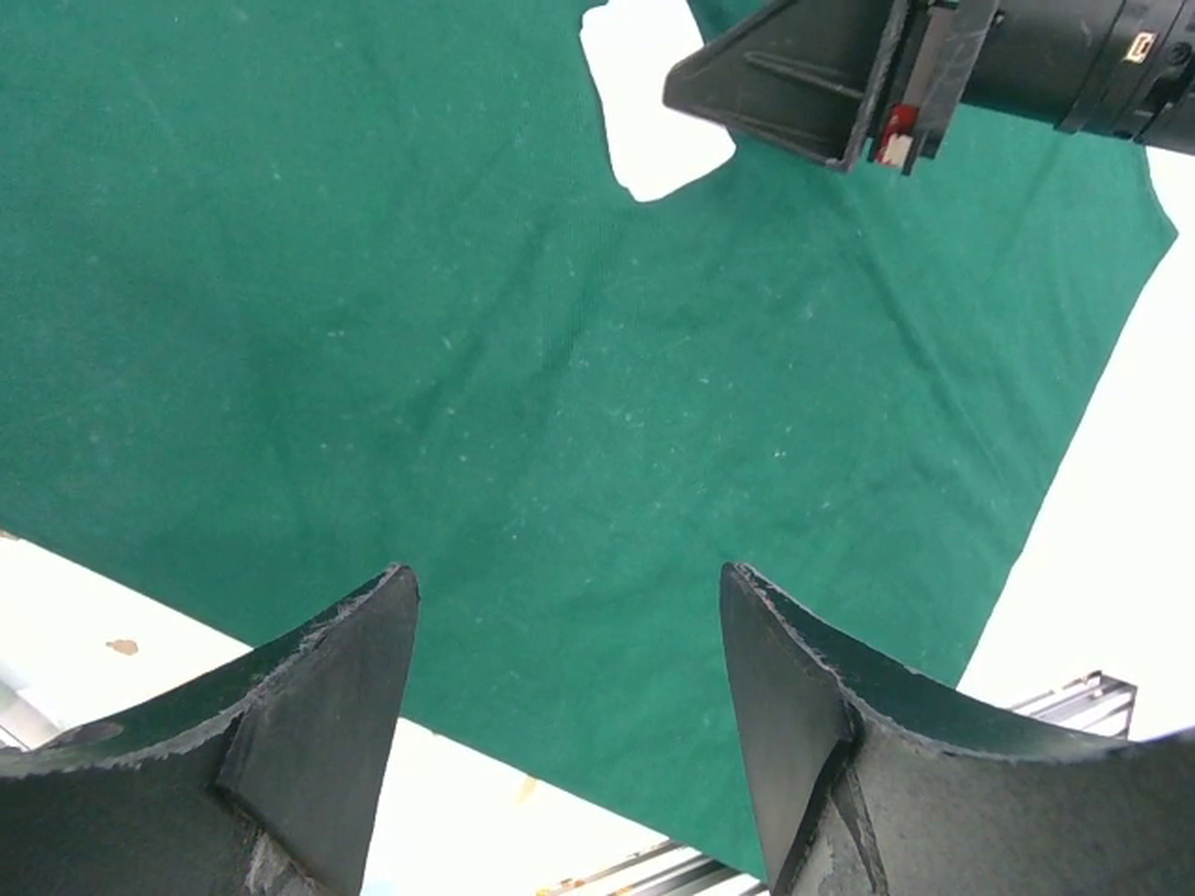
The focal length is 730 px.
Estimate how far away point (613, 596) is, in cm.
31.6
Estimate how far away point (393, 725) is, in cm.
13.0
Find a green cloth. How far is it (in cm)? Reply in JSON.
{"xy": [346, 312], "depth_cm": 23.3}
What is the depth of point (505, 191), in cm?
25.8
